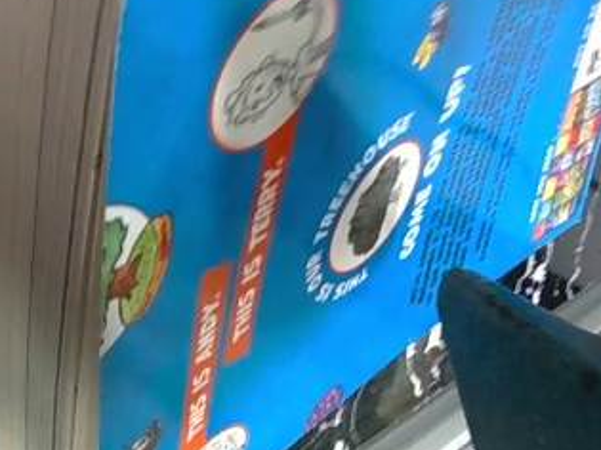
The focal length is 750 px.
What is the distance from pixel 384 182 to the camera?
143 millimetres

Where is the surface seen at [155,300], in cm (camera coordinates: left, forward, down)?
(2.1, 10.7, 1.1)

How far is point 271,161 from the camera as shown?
110 mm

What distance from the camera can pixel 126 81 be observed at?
80 millimetres

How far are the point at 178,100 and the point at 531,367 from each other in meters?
0.07

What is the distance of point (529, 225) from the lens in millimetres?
227

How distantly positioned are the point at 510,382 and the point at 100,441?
6.6 centimetres

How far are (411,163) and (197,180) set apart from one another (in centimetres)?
6.0

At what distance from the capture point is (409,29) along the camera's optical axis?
121mm

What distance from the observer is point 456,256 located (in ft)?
0.64

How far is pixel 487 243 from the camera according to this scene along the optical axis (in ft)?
0.68

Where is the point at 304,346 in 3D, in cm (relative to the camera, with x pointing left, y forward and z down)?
(-0.1, 15.5, 2.5)

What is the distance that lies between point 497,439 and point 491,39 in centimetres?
7.4

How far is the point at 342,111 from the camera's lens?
0.12 m

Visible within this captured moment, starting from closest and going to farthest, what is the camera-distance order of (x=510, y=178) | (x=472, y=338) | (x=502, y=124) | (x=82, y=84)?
1. (x=82, y=84)
2. (x=472, y=338)
3. (x=502, y=124)
4. (x=510, y=178)

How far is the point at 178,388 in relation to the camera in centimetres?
12.5

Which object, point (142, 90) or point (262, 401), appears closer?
point (142, 90)

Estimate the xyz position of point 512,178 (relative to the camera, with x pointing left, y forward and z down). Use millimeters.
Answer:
(-54, 196, -12)

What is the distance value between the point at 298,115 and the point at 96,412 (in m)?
0.05

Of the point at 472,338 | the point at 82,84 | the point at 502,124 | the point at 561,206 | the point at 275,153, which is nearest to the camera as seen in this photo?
the point at 82,84

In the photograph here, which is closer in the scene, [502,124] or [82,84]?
[82,84]

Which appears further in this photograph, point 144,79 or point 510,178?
point 510,178

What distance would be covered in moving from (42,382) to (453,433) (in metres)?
0.26
